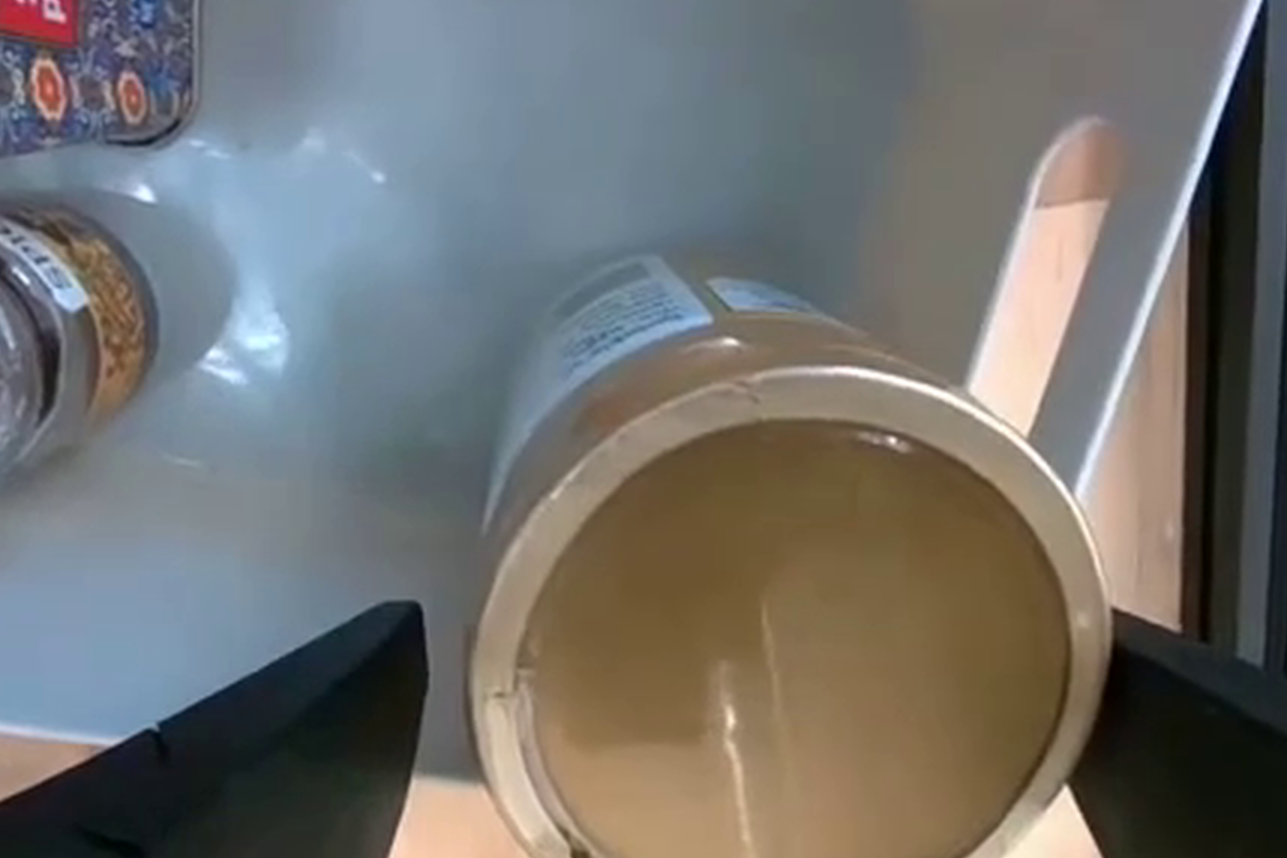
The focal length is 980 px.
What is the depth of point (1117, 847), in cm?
9.3
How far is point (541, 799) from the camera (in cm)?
8.8
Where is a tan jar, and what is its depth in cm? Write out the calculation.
Position in the image: (796, 628)
Endpoints: (489, 557), (1097, 697)
Span in pixels = sqrt((1097 - 489)^2 + (697 - 557)^2) = 624 px
True span ≈ 5.8 cm
Depth = focal length * true span / span in pixels = 980 * 5.8 / 624 = 9.1 cm
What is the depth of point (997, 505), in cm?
8.6
